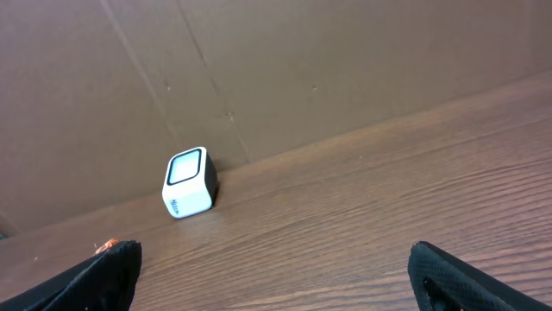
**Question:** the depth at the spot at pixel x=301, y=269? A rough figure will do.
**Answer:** 33 cm from the camera.

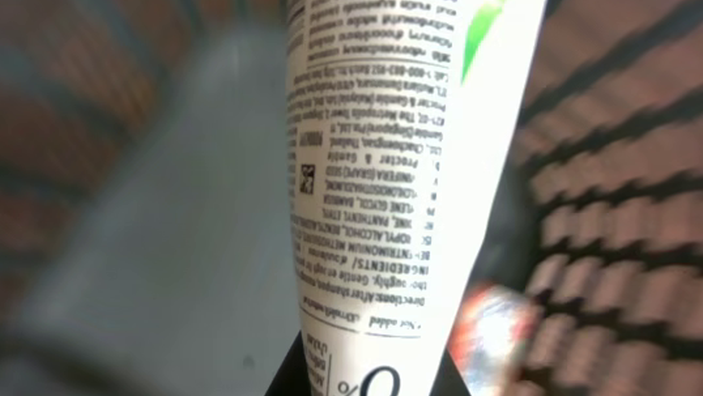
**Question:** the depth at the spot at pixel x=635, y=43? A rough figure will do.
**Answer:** 15 cm from the camera.

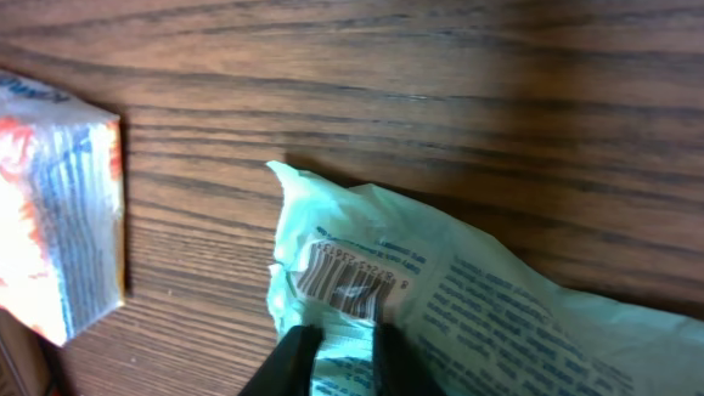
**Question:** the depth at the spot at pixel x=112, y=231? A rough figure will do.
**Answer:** 12 cm from the camera.

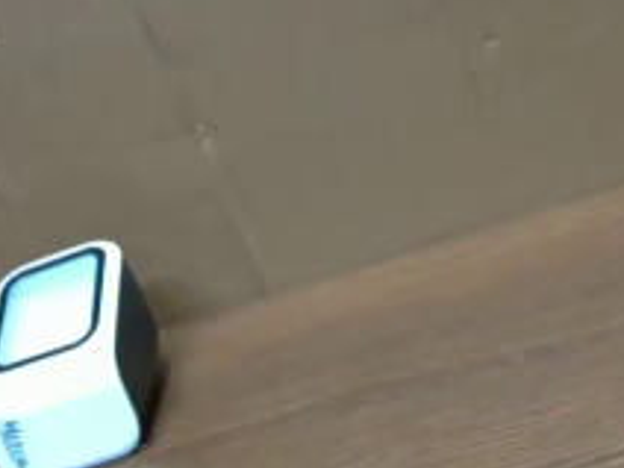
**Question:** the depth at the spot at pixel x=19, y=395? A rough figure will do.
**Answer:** 53 cm from the camera.

